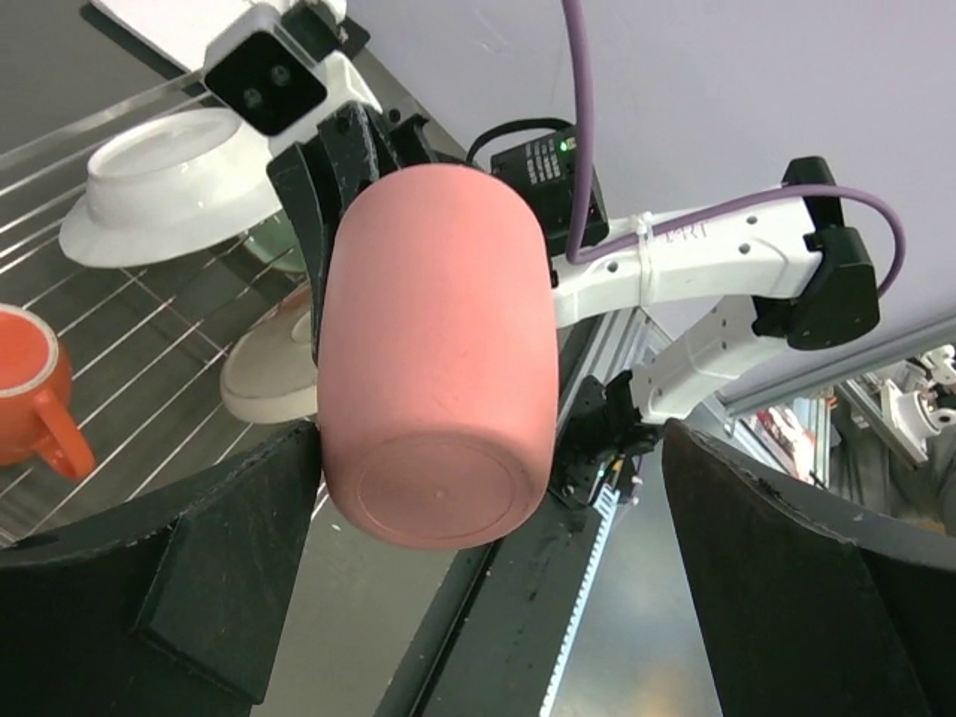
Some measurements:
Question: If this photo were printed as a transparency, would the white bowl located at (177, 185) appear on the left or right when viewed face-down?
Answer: right

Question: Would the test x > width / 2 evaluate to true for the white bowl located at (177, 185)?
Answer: no

